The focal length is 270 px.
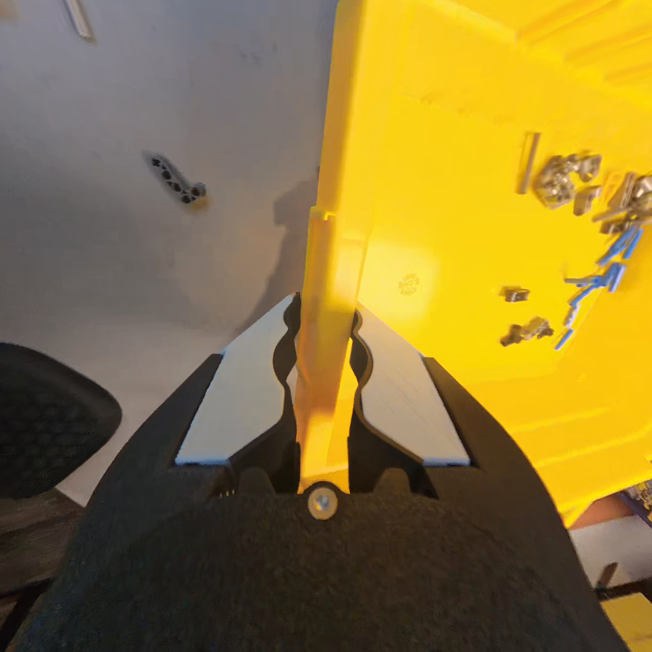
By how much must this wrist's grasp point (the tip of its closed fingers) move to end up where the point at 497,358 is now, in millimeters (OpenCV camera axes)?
(148, 42, 83)

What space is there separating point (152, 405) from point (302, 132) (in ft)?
0.875

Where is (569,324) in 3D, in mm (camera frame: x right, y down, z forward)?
(211, -1, 237)

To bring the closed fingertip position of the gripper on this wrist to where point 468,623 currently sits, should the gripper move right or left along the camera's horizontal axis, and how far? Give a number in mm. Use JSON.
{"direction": "right", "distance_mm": 20}

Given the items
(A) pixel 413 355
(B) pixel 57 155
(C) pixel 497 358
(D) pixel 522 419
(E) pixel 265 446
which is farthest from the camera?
(C) pixel 497 358

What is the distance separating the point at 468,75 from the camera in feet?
0.389

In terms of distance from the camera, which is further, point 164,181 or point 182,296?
point 182,296

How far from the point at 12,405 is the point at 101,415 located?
6.0 centimetres

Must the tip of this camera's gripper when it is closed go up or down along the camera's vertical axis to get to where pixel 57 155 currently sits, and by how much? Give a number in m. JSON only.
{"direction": "up", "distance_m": 0.089}

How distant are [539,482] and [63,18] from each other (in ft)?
0.903

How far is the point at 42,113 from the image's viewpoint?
157mm

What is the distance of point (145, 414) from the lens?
269mm

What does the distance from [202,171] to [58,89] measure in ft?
0.262

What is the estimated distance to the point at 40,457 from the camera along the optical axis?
25.2 centimetres

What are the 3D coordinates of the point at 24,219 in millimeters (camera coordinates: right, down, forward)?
(-199, -70, 180)

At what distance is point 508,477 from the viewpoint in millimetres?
60

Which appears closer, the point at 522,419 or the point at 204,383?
the point at 204,383

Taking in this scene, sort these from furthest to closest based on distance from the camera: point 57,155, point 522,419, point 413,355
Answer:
point 522,419
point 57,155
point 413,355

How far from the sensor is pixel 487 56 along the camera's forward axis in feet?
0.357

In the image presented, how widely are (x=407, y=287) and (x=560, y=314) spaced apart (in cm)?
15.6

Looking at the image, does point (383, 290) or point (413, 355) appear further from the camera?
point (383, 290)

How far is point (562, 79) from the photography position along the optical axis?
0.124 m

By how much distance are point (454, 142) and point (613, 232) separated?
0.534 ft

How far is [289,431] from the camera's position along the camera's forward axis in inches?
2.88

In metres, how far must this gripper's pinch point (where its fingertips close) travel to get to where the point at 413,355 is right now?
0.070

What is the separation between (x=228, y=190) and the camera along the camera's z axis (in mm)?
185

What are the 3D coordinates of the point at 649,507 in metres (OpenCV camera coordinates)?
(0.351, 0.197, 0.296)
